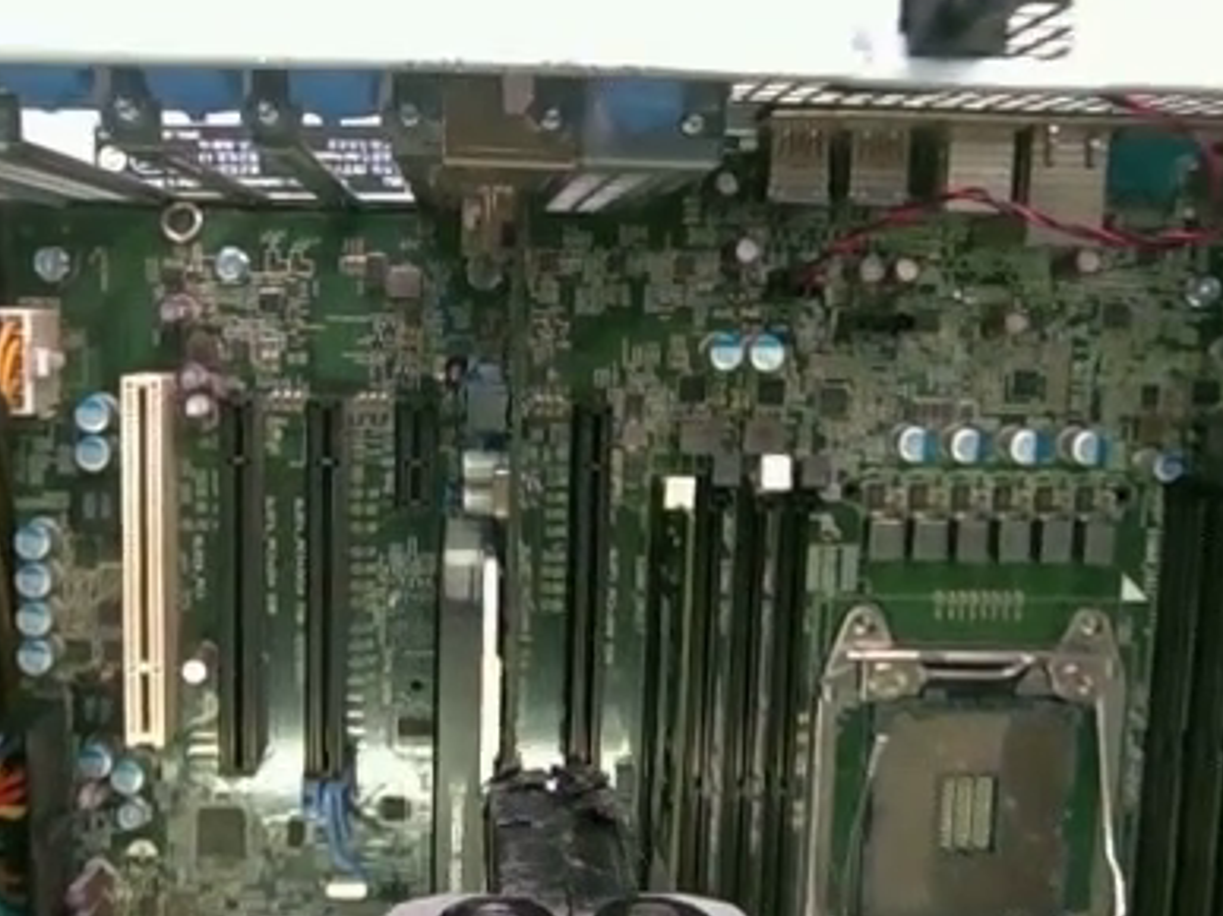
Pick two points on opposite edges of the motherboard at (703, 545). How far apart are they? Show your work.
Actual size ≈ 27.9 cm
Edge pixels: (21, 530), (1200, 557)
Apparent size = sqrt((1200 - 21)^2 + (557 - 530)^2) = 1179 px
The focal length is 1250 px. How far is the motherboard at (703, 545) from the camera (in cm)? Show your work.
Distance = focal length * actual size / apparent size = 1250 * 27.9 / 1179 = 29.6 cm
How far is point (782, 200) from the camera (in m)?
0.28
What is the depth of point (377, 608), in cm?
29.6
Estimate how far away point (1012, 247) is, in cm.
29.0
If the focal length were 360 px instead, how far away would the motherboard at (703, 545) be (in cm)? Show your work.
Distance = focal length * actual size / apparent size = 360 * 27.9 / 1179 = 8.5 cm
